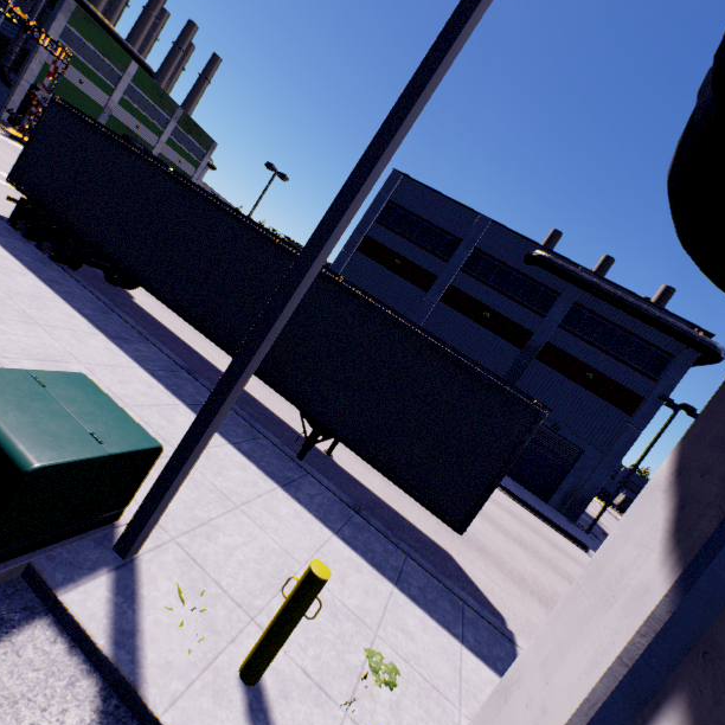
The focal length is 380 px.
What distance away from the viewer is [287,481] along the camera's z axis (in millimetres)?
7069

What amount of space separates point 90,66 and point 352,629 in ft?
211

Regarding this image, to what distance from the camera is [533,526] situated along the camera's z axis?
17.8m

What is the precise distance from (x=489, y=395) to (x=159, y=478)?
5546mm

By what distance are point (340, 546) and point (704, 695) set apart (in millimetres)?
4987

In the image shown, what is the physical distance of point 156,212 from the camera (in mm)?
9533

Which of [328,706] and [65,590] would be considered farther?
[328,706]

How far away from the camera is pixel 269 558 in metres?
4.96

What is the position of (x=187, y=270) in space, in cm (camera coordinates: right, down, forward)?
(-418, -220, 914)

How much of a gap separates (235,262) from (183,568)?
662 centimetres

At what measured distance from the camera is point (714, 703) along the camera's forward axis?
176 centimetres

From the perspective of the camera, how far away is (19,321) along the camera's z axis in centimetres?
656

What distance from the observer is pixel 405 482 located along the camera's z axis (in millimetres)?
7380

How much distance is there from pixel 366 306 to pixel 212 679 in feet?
20.3

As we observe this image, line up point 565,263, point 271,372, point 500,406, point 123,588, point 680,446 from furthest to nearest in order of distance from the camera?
point 565,263
point 271,372
point 500,406
point 123,588
point 680,446

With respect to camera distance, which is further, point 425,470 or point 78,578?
point 425,470

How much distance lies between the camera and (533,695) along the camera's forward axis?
2.60 m

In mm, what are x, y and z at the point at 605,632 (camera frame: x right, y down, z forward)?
(1523, 1683, 2352)

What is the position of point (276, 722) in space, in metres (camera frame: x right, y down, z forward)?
(-0.72, 3.04, 3.23)

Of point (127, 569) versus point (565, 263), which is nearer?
point (127, 569)

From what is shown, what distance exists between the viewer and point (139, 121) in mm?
52789

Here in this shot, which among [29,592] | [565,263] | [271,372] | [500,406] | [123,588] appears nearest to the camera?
[29,592]

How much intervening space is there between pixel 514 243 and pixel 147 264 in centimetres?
2519
